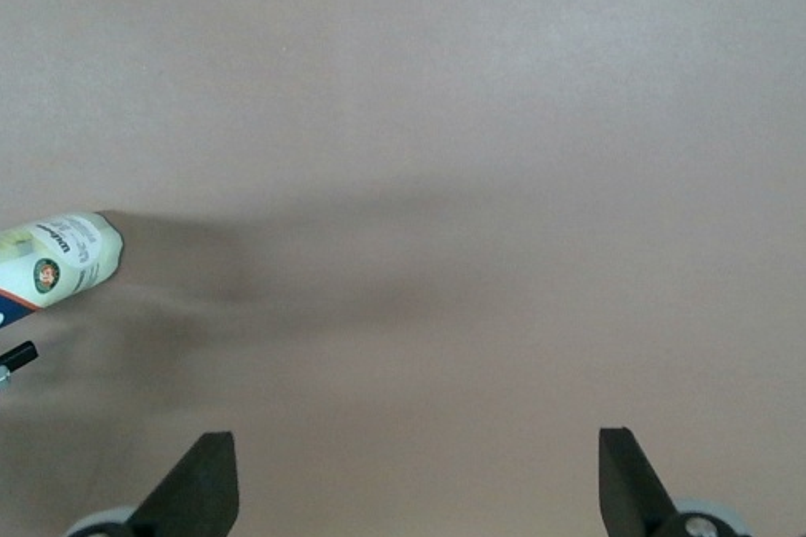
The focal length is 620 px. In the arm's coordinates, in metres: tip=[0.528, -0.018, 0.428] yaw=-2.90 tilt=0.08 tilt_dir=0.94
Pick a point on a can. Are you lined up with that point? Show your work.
Can: at (11, 273)
Going straight down, the gripper lands at: (471, 203)
Offset right in the image: about -0.336 m
Offset up in the image: about -0.029 m
Image right, in the arm's axes = (cos(yaw), sin(yaw)) = (cos(-2.90), sin(-2.90)) = (-0.971, -0.239)
Image up, in the arm's axes = (-sin(yaw), cos(yaw)) = (0.239, -0.971)
Move = offset right * image right + offset up * image up = -0.336 * (-0.971, -0.239) + (-0.029) * (0.239, -0.971) = (0.319, 0.108) m
New position = tip + move = (0.528, -0.018) + (0.319, 0.108) = (0.847, 0.090) m
Length of the move = sqrt(0.319^2 + 0.108^2) = 0.337 m
Lined up (within 0.02 m)? 0.337 >= 0.02, so no
